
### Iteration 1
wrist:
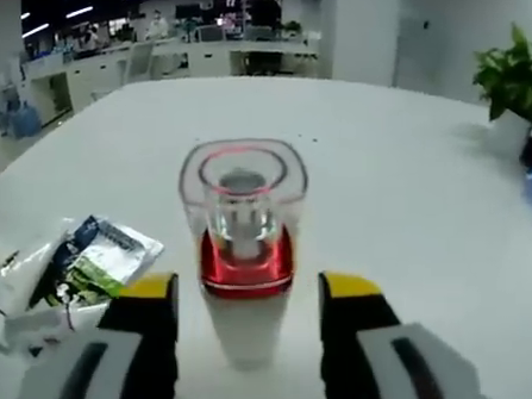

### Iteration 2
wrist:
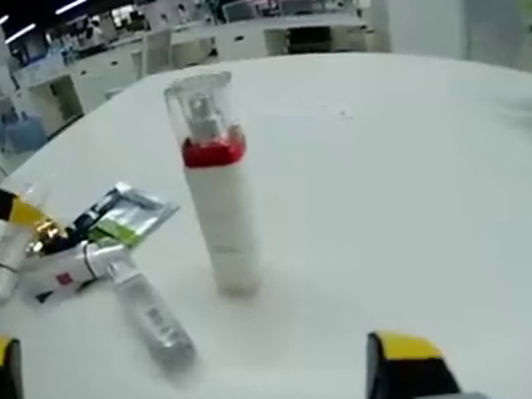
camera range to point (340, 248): 10.9 inches
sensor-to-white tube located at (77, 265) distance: 9.7 inches
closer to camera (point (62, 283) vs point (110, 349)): point (110, 349)
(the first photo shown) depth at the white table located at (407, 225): 11.2 inches
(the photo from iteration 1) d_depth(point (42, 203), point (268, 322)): 6.7 inches
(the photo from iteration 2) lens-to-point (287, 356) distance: 7.8 inches
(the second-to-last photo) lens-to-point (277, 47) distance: 84.0 inches
